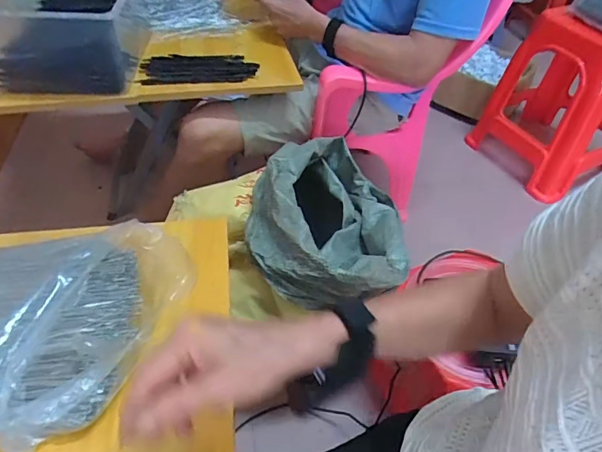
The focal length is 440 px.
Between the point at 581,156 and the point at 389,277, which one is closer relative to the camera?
the point at 389,277

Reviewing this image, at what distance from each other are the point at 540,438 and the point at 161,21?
0.94m

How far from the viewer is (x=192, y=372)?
28.1 centimetres

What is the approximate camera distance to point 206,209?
734mm

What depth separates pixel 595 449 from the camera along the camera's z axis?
0.20 m

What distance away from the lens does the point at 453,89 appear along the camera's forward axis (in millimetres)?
1518

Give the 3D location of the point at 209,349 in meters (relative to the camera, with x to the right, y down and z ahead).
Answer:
(-0.058, 0.079, 0.286)

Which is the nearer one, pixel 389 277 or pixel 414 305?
pixel 414 305

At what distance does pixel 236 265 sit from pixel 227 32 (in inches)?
19.28

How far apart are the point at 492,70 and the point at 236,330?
1731 millimetres

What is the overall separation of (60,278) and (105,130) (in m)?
0.94

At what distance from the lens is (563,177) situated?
1.26m

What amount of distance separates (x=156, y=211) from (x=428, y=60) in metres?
0.74

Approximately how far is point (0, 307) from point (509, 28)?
185.7 cm

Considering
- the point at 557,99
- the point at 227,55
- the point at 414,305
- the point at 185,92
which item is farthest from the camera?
the point at 557,99

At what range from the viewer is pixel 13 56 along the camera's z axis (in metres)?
0.68

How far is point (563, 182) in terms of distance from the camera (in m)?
1.27

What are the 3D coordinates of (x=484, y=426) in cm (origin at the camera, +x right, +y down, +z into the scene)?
(16.3, 17.8, 37.8)

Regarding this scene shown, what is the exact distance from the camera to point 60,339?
0.42 m

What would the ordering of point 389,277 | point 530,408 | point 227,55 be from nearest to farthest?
point 530,408
point 389,277
point 227,55

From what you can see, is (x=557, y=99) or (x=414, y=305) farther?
(x=557, y=99)

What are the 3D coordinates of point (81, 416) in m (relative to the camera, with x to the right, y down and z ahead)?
(-0.185, 0.161, 0.381)

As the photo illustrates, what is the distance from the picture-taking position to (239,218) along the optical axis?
0.70 meters
